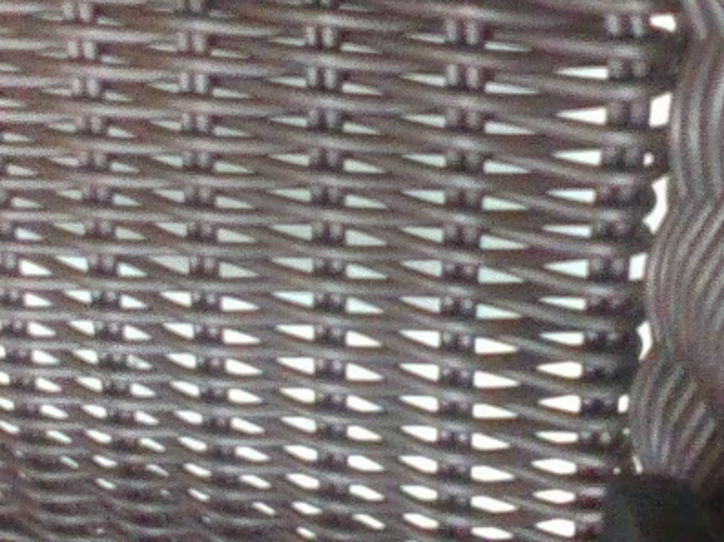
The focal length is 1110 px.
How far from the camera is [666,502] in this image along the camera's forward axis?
117mm

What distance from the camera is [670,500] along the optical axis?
4.62 inches

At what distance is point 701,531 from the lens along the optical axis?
11.1 cm

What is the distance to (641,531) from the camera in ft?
0.367
